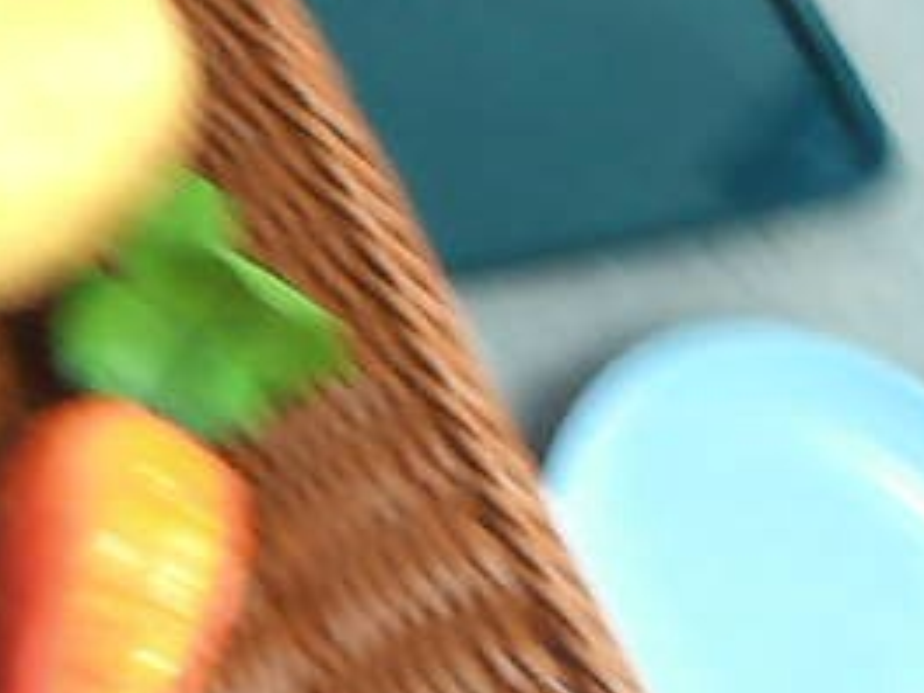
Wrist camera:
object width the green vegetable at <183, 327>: 0.043 metres.
